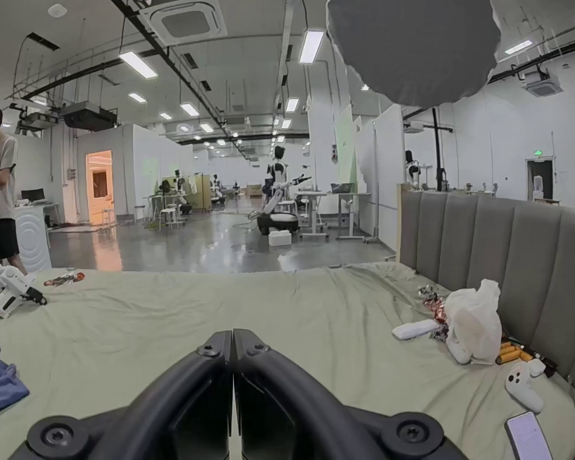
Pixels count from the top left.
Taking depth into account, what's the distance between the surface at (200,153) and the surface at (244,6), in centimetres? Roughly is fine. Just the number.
440
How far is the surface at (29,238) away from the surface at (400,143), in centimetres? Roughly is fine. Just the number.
417
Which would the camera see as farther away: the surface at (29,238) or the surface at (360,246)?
surface at (360,246)
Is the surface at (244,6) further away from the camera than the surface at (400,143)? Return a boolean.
True
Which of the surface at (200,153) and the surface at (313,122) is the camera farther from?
surface at (200,153)
